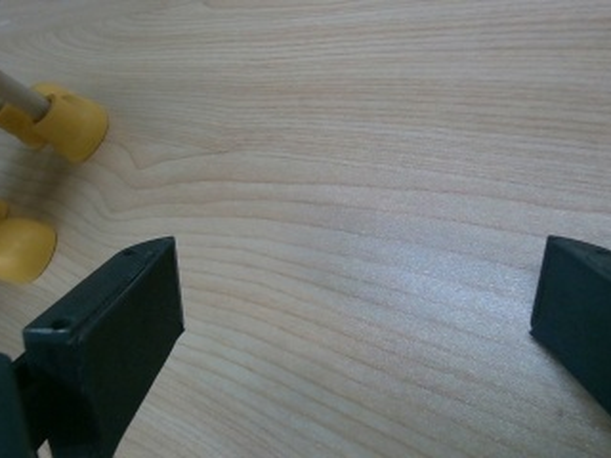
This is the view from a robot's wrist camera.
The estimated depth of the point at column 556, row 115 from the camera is 114 mm.
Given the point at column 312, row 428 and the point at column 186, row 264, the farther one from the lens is the point at column 186, row 264.
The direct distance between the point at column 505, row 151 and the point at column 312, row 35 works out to 104 mm.
